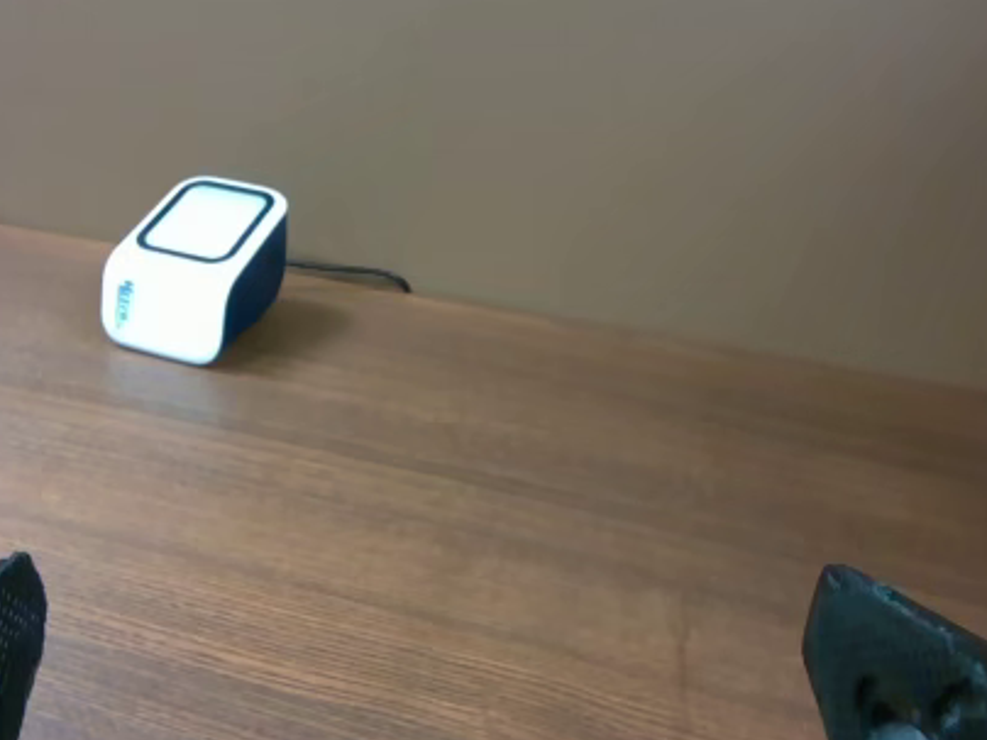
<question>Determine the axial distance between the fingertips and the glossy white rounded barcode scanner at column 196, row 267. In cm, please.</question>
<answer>39.1 cm</answer>
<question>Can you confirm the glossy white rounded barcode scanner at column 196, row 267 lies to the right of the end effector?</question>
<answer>no</answer>
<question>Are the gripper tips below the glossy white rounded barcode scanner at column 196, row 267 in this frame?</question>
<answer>yes</answer>
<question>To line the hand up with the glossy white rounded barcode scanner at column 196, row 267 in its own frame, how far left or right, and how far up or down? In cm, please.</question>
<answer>left by 14.6 cm and down by 11.1 cm</answer>
